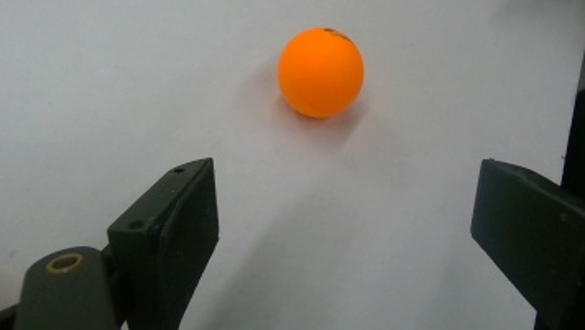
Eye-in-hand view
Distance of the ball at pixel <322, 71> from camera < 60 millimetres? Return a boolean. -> False
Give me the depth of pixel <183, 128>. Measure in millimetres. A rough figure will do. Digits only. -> 168
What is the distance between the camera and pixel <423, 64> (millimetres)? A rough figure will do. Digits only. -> 211
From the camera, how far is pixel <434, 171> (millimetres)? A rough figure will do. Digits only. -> 173
